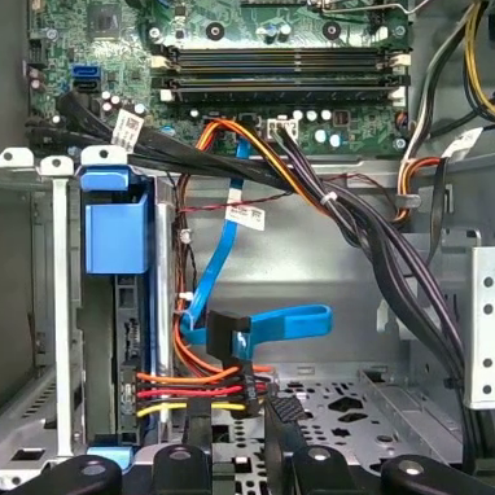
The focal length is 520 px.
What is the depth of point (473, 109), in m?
0.309
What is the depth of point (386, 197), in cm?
34.0
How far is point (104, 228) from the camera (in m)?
0.195
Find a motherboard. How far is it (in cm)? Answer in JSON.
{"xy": [183, 16], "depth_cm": 33.2}
